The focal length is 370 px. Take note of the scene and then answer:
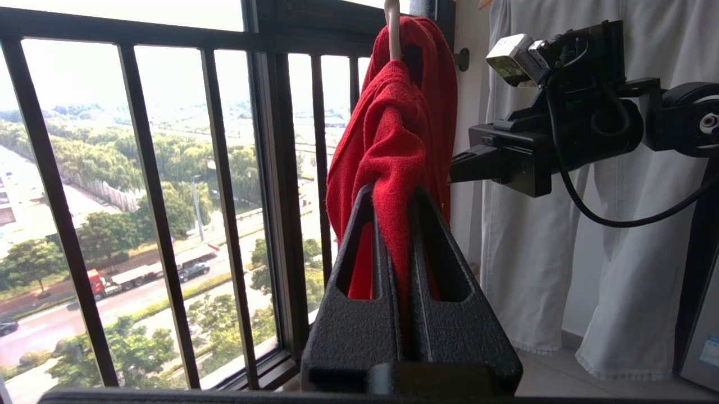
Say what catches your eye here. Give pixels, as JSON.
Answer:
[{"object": "garment", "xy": [393, 128]}]

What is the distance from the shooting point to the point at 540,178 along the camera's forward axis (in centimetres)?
34.4
